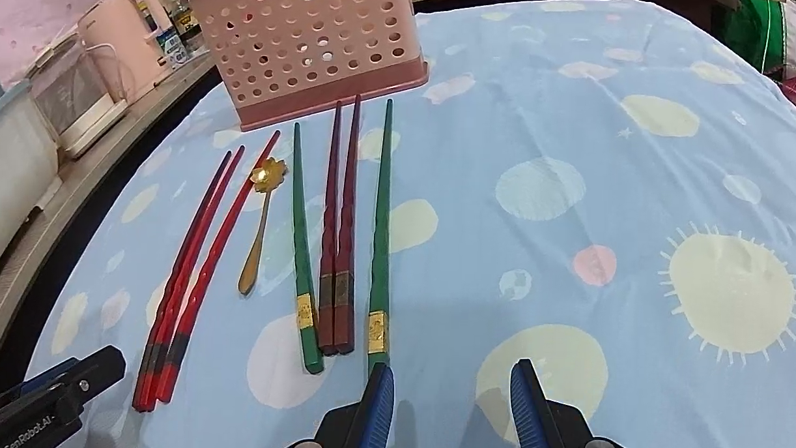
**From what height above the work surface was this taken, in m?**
0.135

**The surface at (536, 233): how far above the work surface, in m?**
0.000

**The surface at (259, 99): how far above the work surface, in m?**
0.027

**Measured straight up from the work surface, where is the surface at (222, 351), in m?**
0.000

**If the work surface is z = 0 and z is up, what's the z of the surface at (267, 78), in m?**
0.044

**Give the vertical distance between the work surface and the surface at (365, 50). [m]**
0.040

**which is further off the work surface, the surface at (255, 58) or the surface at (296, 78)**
surface at (255, 58)

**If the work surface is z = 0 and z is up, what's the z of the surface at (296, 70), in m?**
0.042

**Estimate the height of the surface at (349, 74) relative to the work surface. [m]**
0.023

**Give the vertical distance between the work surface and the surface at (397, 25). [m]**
0.053

